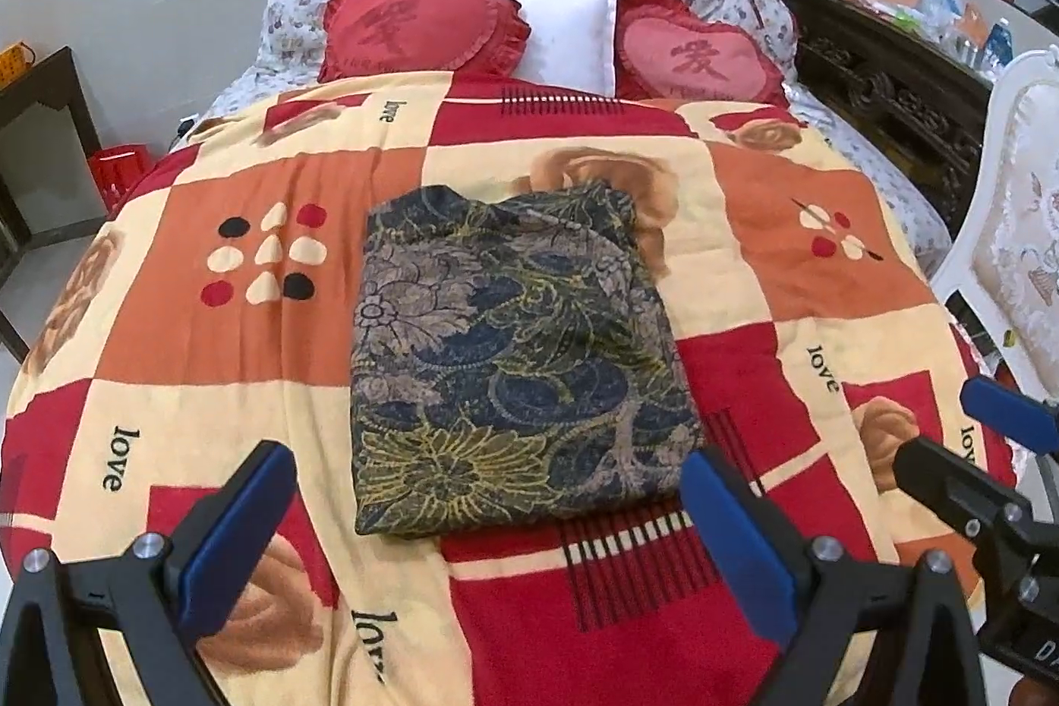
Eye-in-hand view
Q1. What's the actual width across the dark floral garment, in cm? Round it.
A1. 22 cm.

Q2. I'd like to know the distance between the white pillow @ (575,29) and the dark floral garment @ (512,364). (Unit: cm) Round it.
A2. 79 cm.

